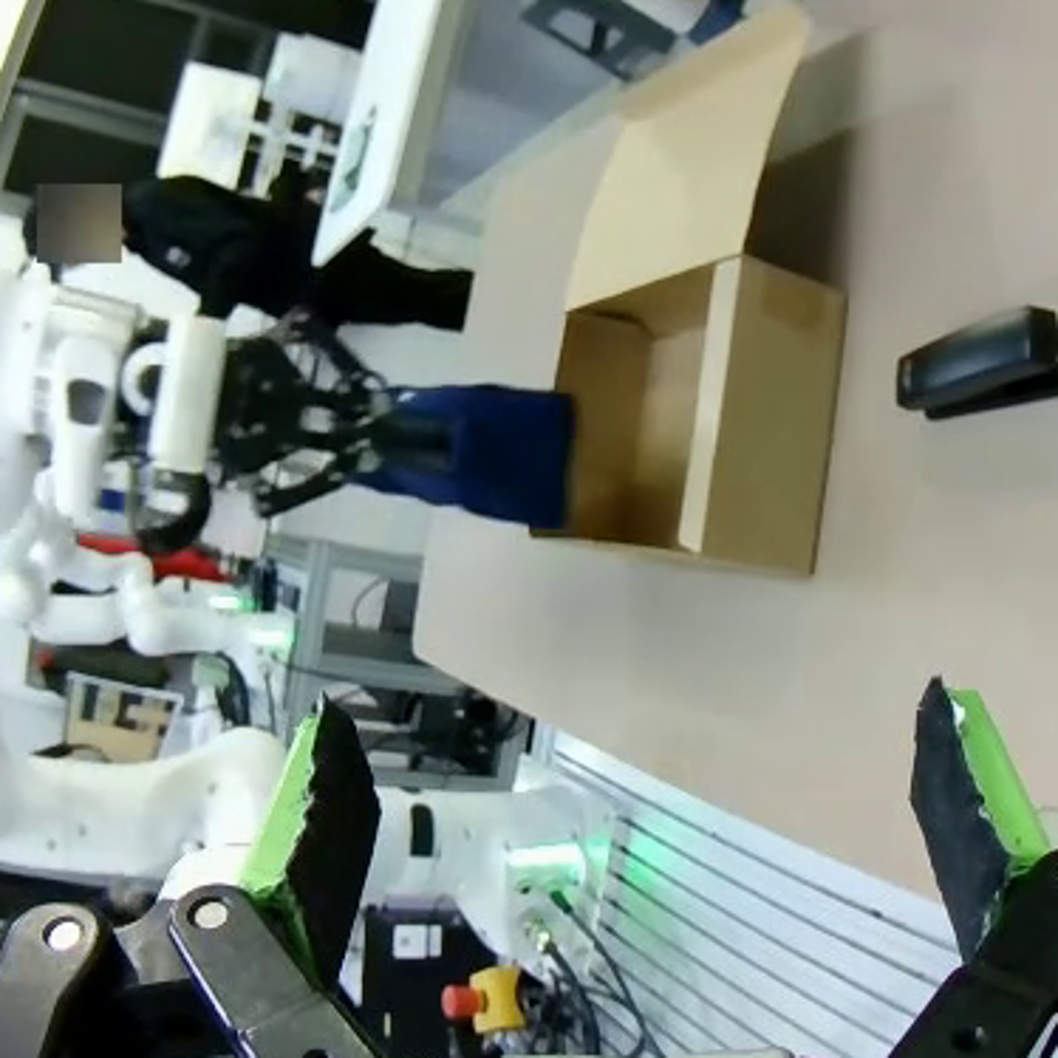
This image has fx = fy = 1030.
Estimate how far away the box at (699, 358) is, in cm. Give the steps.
Physical size ~ 39.2 cm
Opposite edges: (675, 555), (741, 27)
Size in the image = sqrt((741 - 675)**2 + (555 - 27)**2) = 532 px
Distance from the camera = focal length * physical size / size in the image = 1030 * 39.2 / 532 = 75.9 cm
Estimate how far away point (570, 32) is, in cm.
314.9
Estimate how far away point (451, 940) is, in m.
2.11
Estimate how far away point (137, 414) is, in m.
0.50
